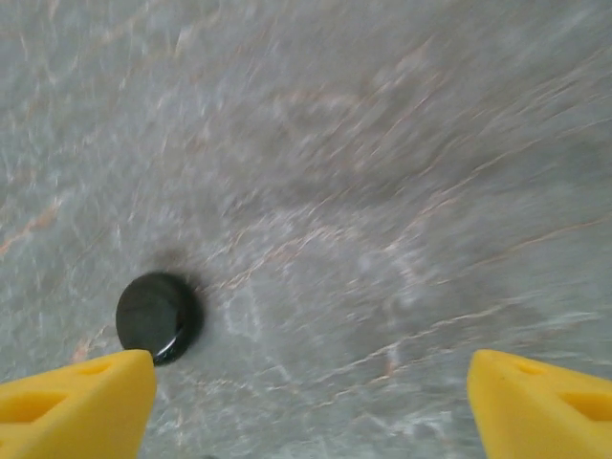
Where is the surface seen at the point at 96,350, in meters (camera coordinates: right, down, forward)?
(-0.132, 0.077, 0.229)

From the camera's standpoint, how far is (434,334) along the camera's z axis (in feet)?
0.52

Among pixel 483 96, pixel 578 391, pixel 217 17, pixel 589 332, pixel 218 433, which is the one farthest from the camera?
pixel 217 17

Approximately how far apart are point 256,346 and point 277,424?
0.123ft

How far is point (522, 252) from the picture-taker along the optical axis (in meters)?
0.15

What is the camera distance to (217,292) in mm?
200

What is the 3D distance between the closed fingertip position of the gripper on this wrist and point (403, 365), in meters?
0.08

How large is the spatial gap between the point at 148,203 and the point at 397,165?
148 mm

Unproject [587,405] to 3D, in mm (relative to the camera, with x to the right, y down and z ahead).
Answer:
(53, 34, 70)

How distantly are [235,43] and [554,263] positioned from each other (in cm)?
19.5

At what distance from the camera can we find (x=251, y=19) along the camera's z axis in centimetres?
21.1

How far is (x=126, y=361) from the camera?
8.1cm

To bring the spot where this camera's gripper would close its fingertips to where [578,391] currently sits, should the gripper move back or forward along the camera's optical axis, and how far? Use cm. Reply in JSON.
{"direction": "back", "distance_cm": 2.4}

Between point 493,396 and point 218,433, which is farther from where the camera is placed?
point 218,433

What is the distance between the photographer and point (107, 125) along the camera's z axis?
0.25 meters

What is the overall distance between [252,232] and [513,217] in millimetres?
121

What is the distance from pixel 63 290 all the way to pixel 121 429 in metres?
0.21

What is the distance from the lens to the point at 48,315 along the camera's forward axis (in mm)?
249

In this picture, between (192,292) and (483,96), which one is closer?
(483,96)

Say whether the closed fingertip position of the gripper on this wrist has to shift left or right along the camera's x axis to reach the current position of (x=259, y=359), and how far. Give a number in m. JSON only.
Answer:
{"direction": "left", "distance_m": 0.025}

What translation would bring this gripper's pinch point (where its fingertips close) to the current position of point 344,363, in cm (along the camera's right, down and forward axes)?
(1.6, 2.7, 7.7)

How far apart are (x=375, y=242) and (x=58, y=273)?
0.21 metres

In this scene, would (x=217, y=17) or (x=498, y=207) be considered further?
(x=217, y=17)

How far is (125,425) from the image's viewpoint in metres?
0.08

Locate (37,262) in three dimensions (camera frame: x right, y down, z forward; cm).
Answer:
(-19.0, 2.5, 25.9)

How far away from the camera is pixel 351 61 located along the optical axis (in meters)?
0.18

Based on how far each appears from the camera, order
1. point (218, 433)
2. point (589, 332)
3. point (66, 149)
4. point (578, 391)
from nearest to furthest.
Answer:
point (578, 391) → point (589, 332) → point (218, 433) → point (66, 149)
